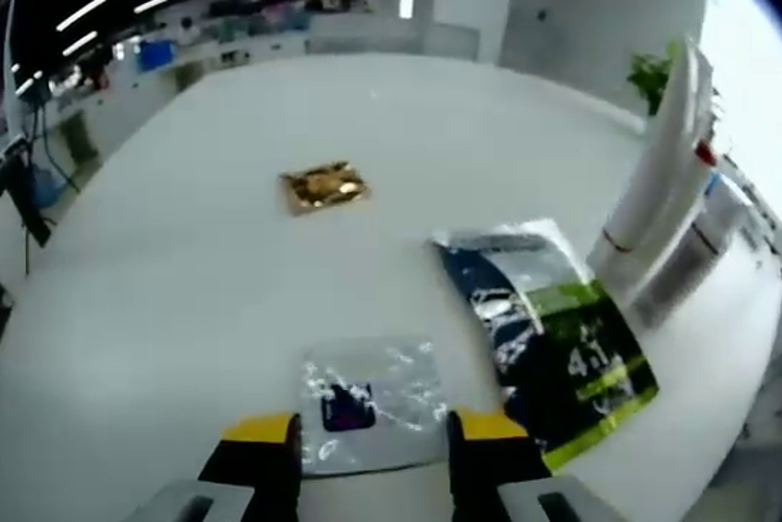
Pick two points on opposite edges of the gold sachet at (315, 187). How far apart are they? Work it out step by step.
Actual span ≈ 6.1 cm
Endpoints: (287, 195), (360, 177)
Span in pixels = √((360 - 287)² + (195 - 177)²) = 75 px
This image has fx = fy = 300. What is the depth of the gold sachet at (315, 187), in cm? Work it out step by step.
Distance = focal length · actual span / span in pixels = 300 · 6.1 / 75 = 24.4 cm
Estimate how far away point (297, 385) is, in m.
0.132
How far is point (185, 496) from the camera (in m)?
0.048
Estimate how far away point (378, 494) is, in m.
0.101
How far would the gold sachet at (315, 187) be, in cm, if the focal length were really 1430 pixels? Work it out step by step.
Distance = focal length · actual span / span in pixels = 1430 · 6.1 / 75 = 116.3 cm
